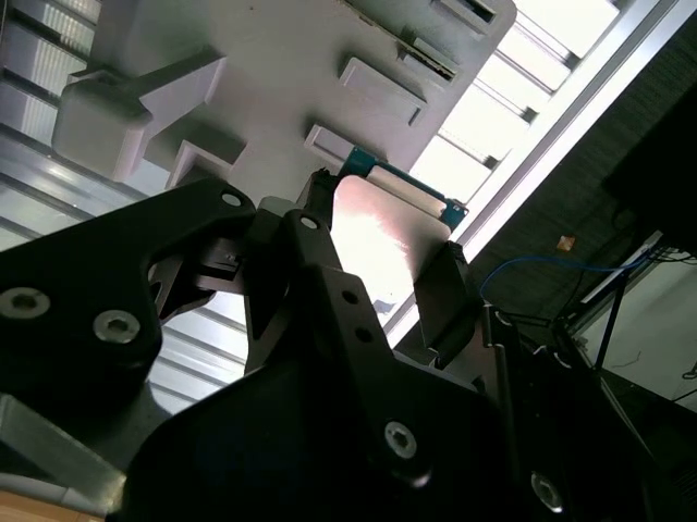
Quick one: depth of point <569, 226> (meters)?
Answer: 1.202 meters or so.
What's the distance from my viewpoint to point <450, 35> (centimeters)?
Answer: About 25.9 centimeters.
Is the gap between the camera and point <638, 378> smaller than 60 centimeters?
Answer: no
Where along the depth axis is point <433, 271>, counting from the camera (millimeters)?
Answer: I'd estimate 152 millimeters.
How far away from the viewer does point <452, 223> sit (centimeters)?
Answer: Looks like 15.6 centimeters.
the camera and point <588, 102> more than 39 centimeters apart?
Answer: no
